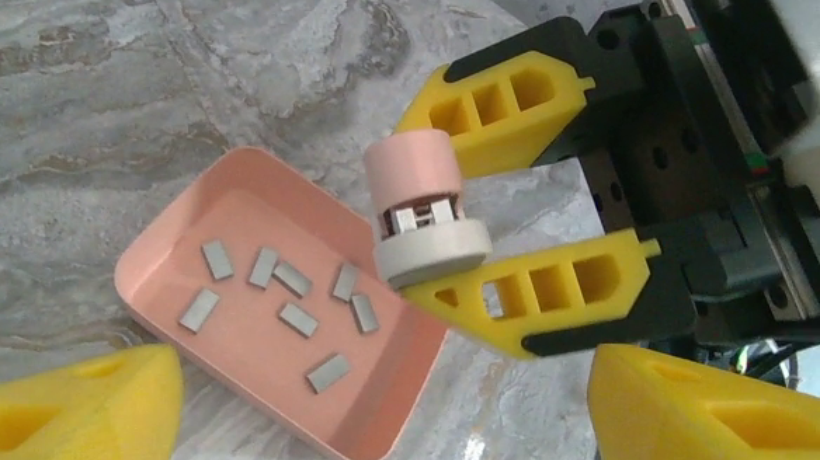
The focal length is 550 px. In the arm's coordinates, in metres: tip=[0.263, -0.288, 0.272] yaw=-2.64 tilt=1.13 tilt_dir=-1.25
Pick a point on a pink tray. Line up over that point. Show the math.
Pink tray: at (250, 202)
Spot straight below the gripper: below the image
Error right in the image ≈ -0.011 m
Error up in the image ≈ 0.190 m
Image right, in the arm's axes = (cos(yaw), sin(yaw)) = (cos(-2.64), sin(-2.64)) = (-0.877, -0.481)
Image up, in the arm's axes = (-sin(yaw), cos(yaw)) = (0.481, -0.877)
Move = error right × image right + error up × image up = -0.011 × (-0.877, -0.481) + 0.190 × (0.481, -0.877) = (0.101, -0.161) m
Goal = tip + move = (0.263, -0.288) + (0.101, -0.161) = (0.364, -0.449) m
Distance to move = √(0.101² + (-0.161)²) = 0.190 m
Already lined up (within 0.02 m)? 0.190 ≥ 0.02, so no
